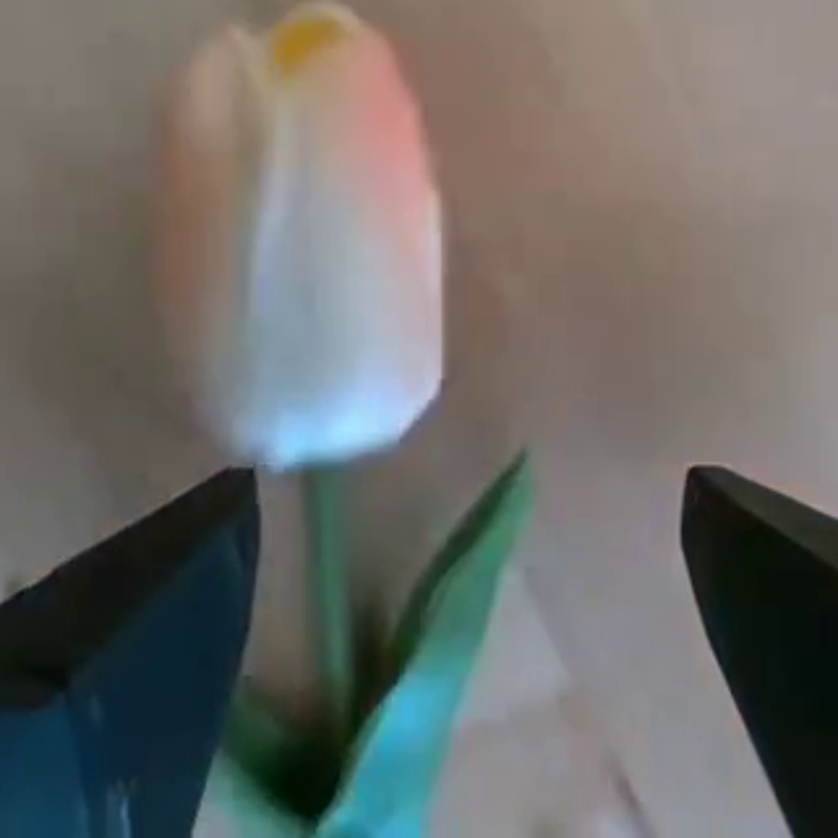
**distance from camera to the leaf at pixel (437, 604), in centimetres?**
Roughly 13.0 centimetres.

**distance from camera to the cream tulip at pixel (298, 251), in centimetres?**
Roughly 9.9 centimetres.

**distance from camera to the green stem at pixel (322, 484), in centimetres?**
Roughly 12.9 centimetres.

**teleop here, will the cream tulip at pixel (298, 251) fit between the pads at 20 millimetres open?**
no

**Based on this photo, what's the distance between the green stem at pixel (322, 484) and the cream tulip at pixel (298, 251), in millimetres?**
approx 43 millimetres

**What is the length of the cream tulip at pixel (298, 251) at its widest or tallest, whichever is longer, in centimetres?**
5.6 centimetres end to end.

